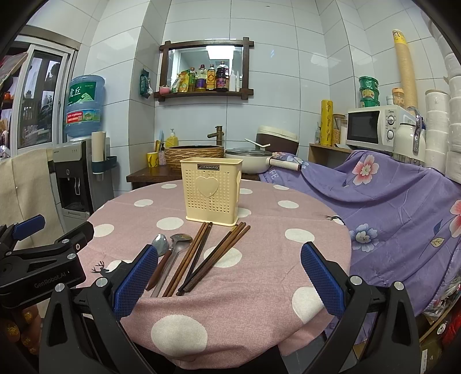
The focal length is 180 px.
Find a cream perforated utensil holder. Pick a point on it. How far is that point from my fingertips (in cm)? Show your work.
Where the fingertips would meet: pixel (231, 242), depth ≈ 12.9 cm
Cream perforated utensil holder: pixel (210, 181), depth ≈ 39.9 cm
Forward = object depth - fingertip depth = 39.9 - 12.9 = 27.0 cm
Right of the fingertips ≈ -4.6 cm
Down from the fingertips ≈ -6.5 cm
Distance = √(forward² + right² + down²) = √(27.0² + (-4.6)² + (-6.5)²) = 28.1 cm
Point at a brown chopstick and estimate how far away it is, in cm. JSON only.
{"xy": [197, 276], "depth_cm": 25.1}
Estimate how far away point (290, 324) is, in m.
0.171
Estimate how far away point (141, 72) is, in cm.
88.9
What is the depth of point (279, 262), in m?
0.294
